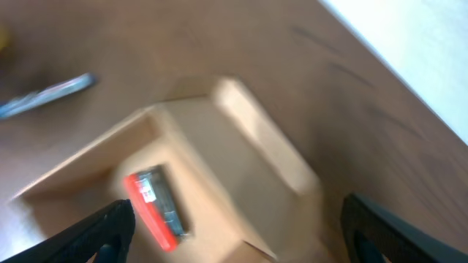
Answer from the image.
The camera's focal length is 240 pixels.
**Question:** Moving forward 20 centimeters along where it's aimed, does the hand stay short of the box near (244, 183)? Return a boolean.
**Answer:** false

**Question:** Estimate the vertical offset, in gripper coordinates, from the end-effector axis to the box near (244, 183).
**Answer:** down 9.3 centimeters

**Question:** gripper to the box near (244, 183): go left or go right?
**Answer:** right

